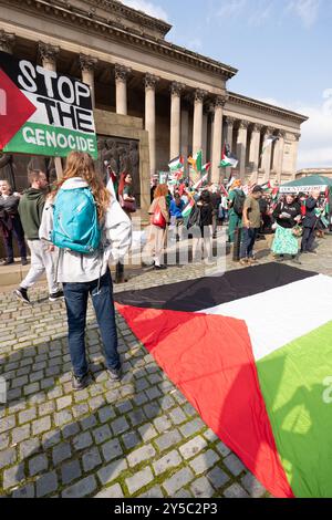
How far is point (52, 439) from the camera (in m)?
2.04
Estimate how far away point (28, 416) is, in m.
2.26
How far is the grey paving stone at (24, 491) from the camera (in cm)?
166.4
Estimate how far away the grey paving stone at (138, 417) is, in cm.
225.2
